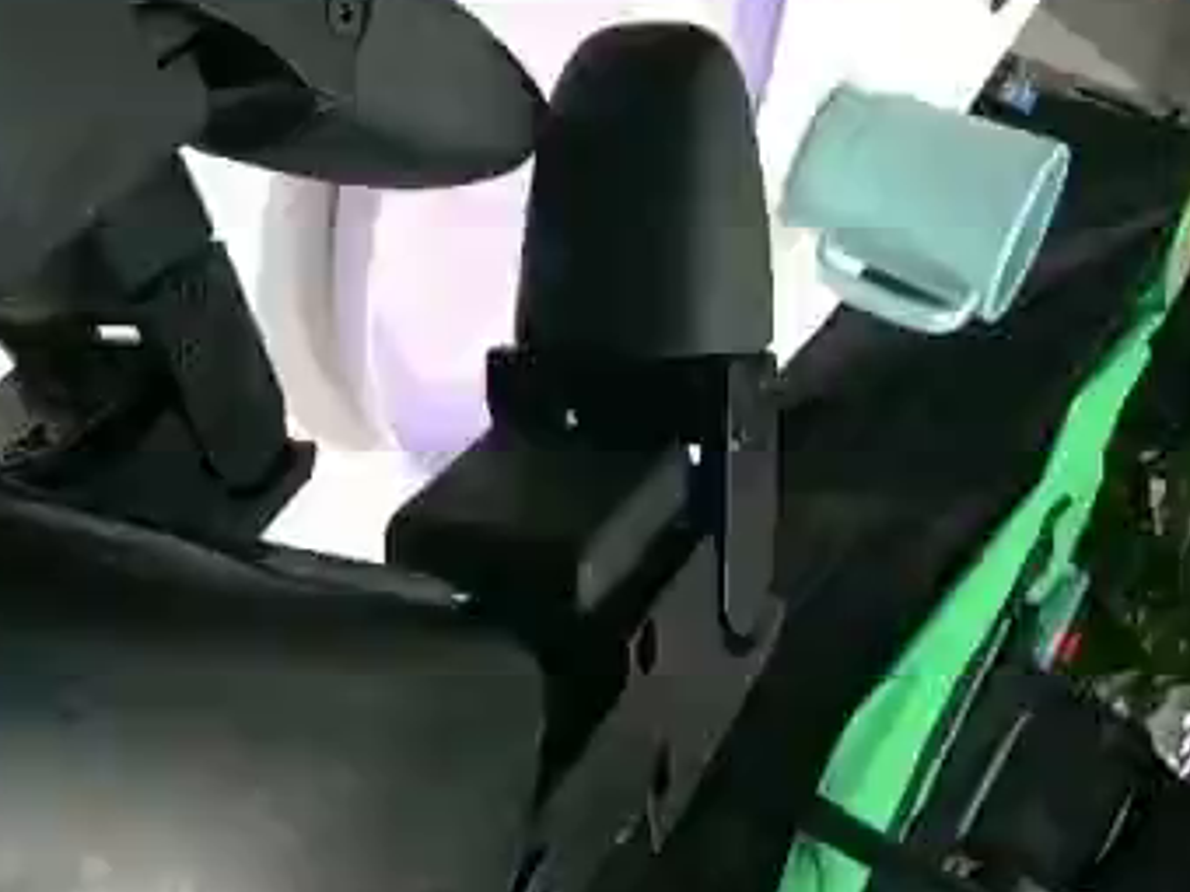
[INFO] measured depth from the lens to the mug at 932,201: 55 cm
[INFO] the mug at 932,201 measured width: 11 cm
